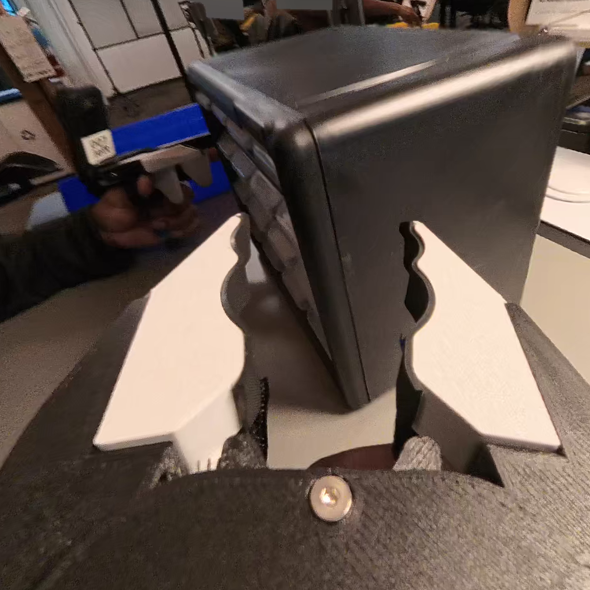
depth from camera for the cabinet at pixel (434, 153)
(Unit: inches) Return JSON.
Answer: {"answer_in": 6.0}
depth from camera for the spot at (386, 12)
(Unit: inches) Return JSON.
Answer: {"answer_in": 84.2}
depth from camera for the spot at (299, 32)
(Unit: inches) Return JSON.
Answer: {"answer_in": 76.2}
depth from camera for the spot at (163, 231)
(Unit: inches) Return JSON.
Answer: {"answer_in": 18.0}
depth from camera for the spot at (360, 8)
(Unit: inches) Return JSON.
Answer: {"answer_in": 69.4}
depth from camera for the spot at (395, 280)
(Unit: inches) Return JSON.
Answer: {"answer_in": 7.6}
